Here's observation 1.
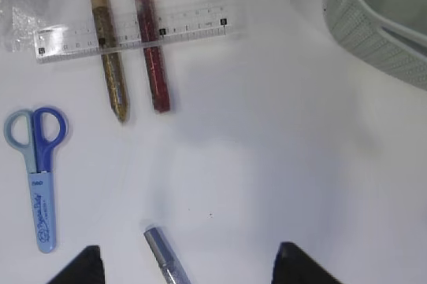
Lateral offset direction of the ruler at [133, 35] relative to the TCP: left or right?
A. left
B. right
A
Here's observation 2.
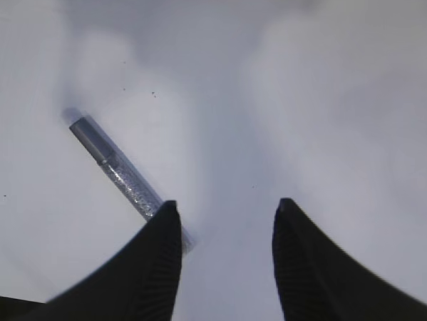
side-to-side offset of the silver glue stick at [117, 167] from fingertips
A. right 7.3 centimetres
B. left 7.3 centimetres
B
